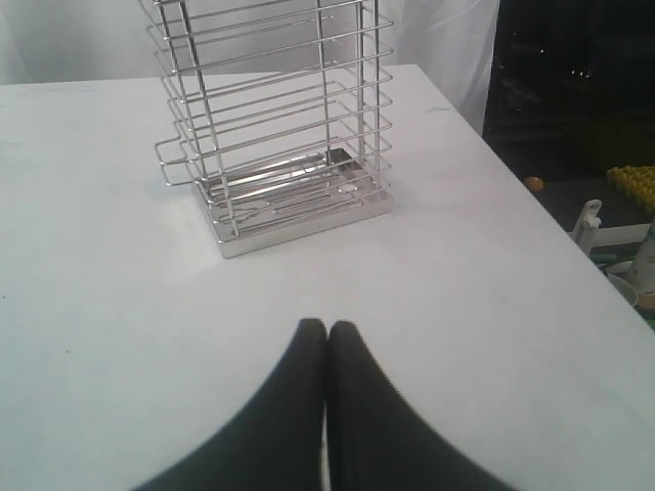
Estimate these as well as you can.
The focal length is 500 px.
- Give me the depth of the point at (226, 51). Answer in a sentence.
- Measured from the camera, the point at (226, 51) is 30.2 inches away.
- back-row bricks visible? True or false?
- False
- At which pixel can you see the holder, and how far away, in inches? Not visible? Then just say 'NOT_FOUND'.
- (276, 124), 23.0 inches
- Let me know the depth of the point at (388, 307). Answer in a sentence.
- The camera sees the point at (388, 307) at a depth of 13.6 inches.
